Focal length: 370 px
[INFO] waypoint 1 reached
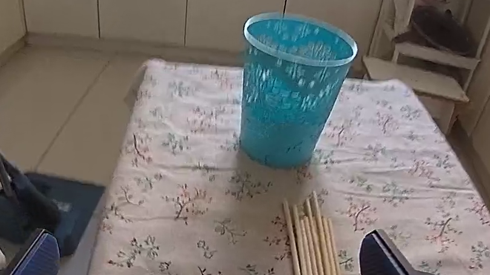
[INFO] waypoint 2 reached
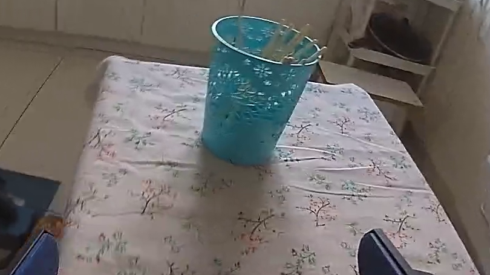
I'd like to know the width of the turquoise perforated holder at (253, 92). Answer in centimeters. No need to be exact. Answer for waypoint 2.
11 centimetres
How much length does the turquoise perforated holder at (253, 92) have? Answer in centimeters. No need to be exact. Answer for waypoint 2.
20 centimetres
